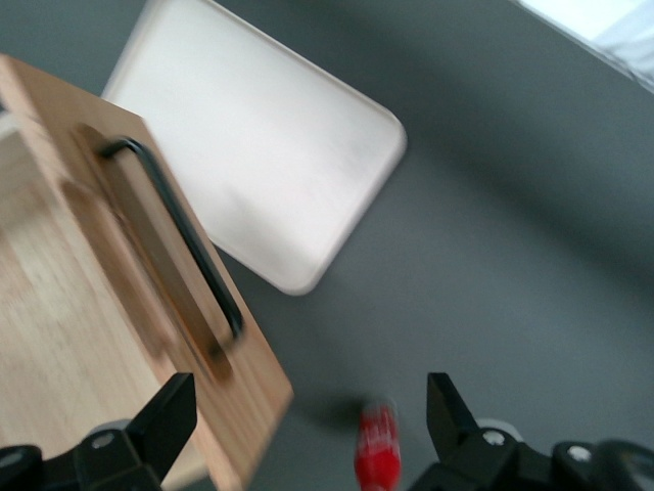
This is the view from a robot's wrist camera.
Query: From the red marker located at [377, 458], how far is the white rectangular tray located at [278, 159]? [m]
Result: About 0.382 m.
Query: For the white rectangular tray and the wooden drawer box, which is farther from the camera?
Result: The white rectangular tray.
